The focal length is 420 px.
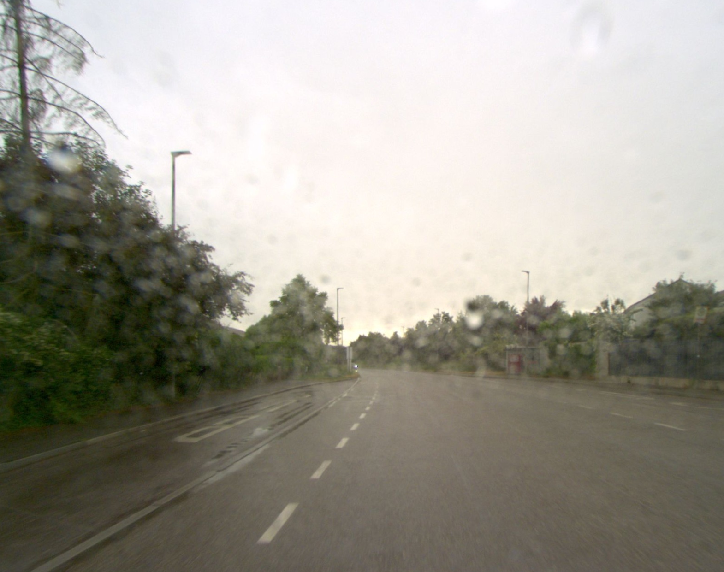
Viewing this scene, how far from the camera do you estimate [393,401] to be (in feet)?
54.1

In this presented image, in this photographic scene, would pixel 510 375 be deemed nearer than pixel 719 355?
No

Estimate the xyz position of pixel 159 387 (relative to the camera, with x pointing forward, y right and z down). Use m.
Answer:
(13.96, -6.40, 3.36)

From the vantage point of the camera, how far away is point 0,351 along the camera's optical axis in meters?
8.15

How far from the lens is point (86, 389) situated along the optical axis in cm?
1060

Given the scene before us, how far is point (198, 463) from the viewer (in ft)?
22.2

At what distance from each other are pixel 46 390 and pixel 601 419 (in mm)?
12812

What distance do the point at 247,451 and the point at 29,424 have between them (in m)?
4.82

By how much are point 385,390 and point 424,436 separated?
46.4 ft

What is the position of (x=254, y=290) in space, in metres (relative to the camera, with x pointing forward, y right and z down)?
(13.46, -3.15, 0.22)

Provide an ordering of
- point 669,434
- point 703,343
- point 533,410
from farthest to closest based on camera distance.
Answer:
point 703,343
point 533,410
point 669,434

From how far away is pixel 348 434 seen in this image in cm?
938

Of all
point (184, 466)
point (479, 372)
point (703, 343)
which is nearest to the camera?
point (184, 466)

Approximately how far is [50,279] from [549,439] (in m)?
12.4

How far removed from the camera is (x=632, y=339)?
2036 centimetres

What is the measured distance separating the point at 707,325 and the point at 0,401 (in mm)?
21273

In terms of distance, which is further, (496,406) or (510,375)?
(510,375)

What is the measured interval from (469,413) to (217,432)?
23.6ft

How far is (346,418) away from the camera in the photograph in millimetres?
11932

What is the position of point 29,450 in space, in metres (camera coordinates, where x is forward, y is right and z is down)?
(7.47, -5.60, 2.84)

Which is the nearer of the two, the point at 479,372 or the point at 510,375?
the point at 510,375

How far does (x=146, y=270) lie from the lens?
40.6ft

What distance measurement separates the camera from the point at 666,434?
7656 mm
